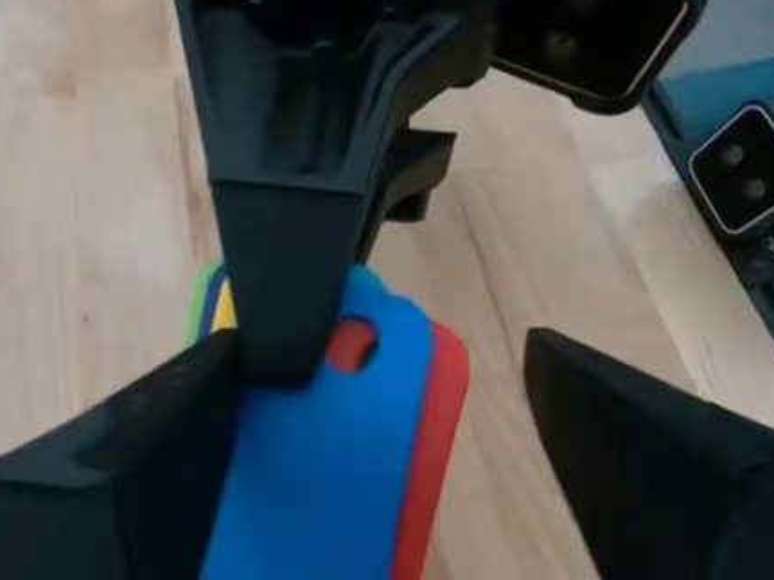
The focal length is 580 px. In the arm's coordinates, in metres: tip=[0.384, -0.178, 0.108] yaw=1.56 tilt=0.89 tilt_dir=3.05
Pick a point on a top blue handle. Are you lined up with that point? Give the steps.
Top blue handle: pixel (352, 410)
Where the gripper would land if lowered vertically: (383, 364)
Error right in the picture ≈ -0.008 m
Error up in the picture ≈ -0.012 m
Picture right, in the arm's axes = (cos(yaw), sin(yaw)) = (cos(1.56), sin(1.56)) = (0.011, 1.000)
Picture up, in the arm's axes = (-sin(yaw), cos(yaw)) = (-1.000, 0.011)
Move = error right * picture right + error up * picture up = -0.008 * (0.011, 1.000) + (-0.012) * (-1.000, 0.011) = (0.012, -0.008) m
Goal = tip + move = (0.384, -0.178) + (0.012, -0.008) = (0.396, -0.186) m
Length of the move = sqrt(0.012^2 + (-0.008)^2) = 0.014 m
Lined up (within 0.02 m)? 0.014 < 0.02, so yes
